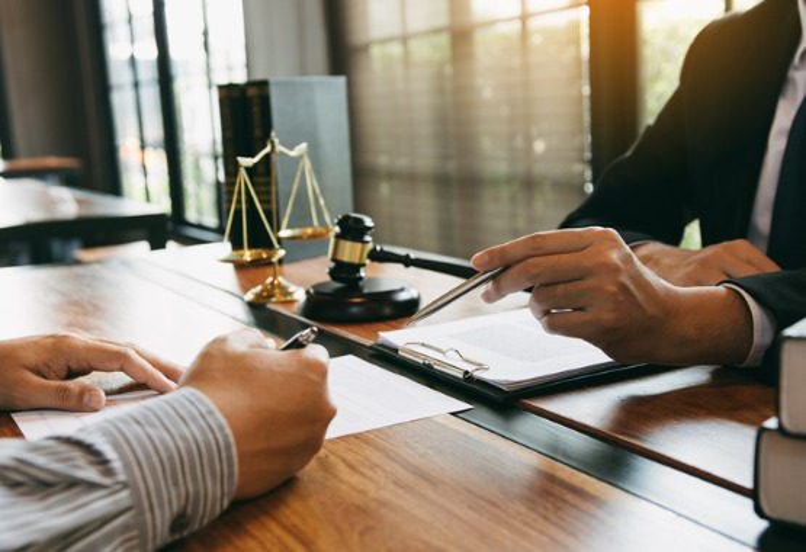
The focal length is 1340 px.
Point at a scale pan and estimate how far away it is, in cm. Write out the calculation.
Position in the image: (254, 256)
Edge pixels: (220, 259), (285, 254)
Span in the image = √((285 - 220)² + (259 - 254)²) = 65 px
Real span ≈ 6.4 cm
Depth = focal length × real span / span in the image = 1340 × 6.4 / 65 = 131.9 cm
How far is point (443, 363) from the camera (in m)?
1.014
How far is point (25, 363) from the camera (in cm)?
98.4
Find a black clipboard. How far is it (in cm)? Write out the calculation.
Position in the image: (497, 392)
Edge pixels: (372, 352), (665, 369)
Span in the image = √((665 - 372)² + (369 - 352)²) = 293 px
Real span ≈ 21.9 cm
Depth = focal length × real span / span in the image = 1340 × 21.9 / 293 = 100.2 cm
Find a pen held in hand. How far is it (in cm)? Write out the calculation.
Position in the image: (455, 294)
Edge pixels: (405, 323), (507, 266)
Span in the image = √((507 - 405)² + (323 - 266)²) = 117 px
Real span ≈ 8.5 cm
Depth = focal length × real span / span in the image = 1340 × 8.5 / 117 = 97.4 cm
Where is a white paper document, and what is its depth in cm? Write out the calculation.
Position in the image: (347, 395)
Edge pixels: (16, 417), (465, 404)
Span in the image = √((465 - 16)² + (417 - 404)²) = 449 px
Real span ≈ 32.4 cm
Depth = focal length × real span / span in the image = 1340 × 32.4 / 449 = 96.7 cm
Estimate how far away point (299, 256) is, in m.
1.612
